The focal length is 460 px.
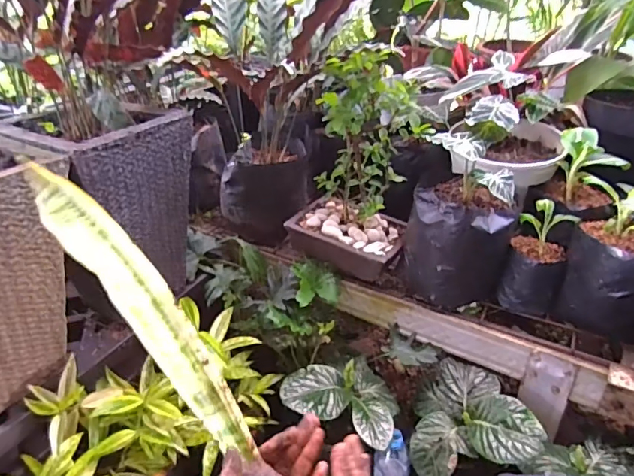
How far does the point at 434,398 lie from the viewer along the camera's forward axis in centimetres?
86.2

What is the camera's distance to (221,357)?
81.1cm

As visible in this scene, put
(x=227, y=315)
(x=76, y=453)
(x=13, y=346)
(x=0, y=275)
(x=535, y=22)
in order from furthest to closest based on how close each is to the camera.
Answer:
(x=535, y=22) → (x=227, y=315) → (x=76, y=453) → (x=13, y=346) → (x=0, y=275)

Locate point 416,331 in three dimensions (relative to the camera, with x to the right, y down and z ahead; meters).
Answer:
(0.192, 0.181, 0.890)

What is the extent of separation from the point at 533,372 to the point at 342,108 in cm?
58.3

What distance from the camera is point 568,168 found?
2.980 ft

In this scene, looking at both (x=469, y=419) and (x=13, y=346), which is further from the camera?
(x=469, y=419)

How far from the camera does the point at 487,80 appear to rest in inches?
39.09

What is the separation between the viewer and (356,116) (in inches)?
34.03

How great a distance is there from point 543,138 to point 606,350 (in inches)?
20.02

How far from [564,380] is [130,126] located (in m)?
0.819

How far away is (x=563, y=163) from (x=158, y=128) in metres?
0.758

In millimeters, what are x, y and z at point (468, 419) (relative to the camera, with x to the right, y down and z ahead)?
(262, 315, 800)

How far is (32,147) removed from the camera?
25.16 inches

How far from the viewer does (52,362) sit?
0.735 m

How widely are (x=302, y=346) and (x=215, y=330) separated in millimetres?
215

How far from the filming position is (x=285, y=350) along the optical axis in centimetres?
104.3

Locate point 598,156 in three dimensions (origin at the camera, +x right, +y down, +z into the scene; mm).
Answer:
(547, -158, 900)

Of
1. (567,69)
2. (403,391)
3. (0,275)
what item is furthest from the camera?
(403,391)

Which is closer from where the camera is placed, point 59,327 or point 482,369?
point 59,327

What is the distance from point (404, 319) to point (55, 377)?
61.5cm

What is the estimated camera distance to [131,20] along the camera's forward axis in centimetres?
96.5

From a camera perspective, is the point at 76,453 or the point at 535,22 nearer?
the point at 76,453
